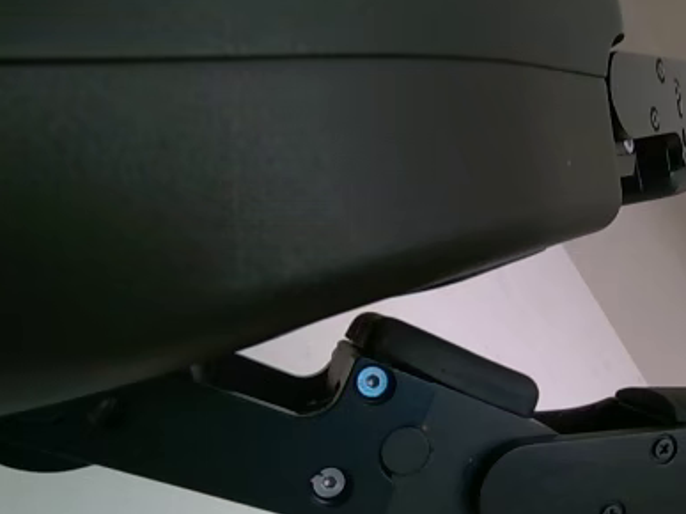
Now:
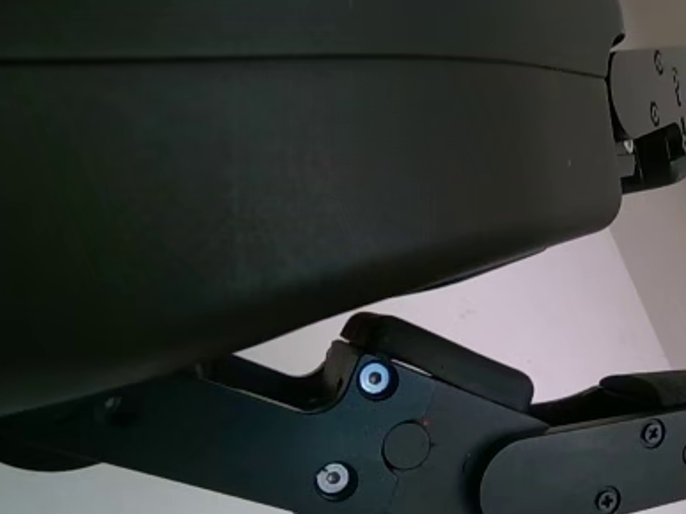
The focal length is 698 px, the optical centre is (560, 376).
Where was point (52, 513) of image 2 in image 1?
out of view
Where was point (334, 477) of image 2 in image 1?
on the gripper
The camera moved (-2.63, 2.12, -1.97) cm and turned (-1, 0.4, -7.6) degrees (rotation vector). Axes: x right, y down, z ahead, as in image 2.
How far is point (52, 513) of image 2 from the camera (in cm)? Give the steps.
Match in image 1: out of view, so can't triangulate
Depth by eye ≈ 17.0 cm
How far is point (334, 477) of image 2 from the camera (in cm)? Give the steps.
Match in image 1: it moves with the camera, so can't triangulate
Depth by eye ≈ 8.0 cm
